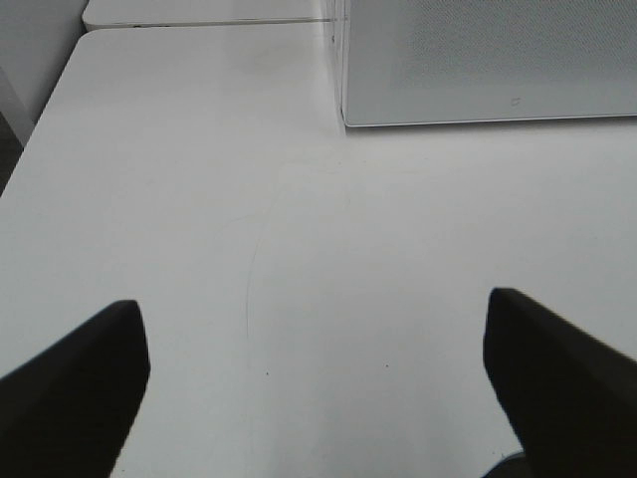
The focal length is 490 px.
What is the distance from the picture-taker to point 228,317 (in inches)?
15.53

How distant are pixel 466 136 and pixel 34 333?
1.449ft

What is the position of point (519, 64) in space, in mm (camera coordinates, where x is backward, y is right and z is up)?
(-461, 188, 143)

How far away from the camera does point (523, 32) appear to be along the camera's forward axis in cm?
43.4

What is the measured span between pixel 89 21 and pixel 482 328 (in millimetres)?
652

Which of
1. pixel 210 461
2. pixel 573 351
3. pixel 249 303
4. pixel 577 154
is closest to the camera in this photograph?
pixel 573 351

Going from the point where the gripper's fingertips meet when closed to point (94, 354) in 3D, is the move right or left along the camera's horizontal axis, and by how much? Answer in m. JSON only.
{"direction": "left", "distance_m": 0.043}

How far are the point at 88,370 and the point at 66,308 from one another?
350mm

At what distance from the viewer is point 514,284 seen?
0.409m

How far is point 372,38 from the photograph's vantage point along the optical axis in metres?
0.429

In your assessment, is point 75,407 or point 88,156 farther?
point 88,156

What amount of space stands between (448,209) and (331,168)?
0.405 ft

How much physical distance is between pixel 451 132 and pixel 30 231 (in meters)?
0.428

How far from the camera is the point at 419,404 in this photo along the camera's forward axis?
0.348m

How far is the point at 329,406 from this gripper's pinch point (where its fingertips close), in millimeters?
249

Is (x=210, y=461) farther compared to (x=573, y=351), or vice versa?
(x=210, y=461)

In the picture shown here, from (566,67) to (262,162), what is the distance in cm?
30.8

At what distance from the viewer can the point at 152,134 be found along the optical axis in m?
0.542

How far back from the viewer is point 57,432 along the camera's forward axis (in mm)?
82

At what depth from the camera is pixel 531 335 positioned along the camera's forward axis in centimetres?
9.9

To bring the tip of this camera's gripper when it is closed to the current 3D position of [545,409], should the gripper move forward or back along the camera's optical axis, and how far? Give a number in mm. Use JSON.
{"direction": "back", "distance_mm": 25}

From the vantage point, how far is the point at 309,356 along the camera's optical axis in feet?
1.221

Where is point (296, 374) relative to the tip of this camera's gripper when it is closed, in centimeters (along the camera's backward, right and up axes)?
(-24.2, -1.5, -8.4)

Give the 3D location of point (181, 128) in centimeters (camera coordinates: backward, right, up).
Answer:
(-54.8, -15.0, 9.8)

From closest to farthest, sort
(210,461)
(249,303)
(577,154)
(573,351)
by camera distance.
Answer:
(573,351)
(210,461)
(249,303)
(577,154)

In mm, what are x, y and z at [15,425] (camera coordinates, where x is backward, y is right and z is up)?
(-71, -44, -30)

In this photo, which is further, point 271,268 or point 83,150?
point 83,150
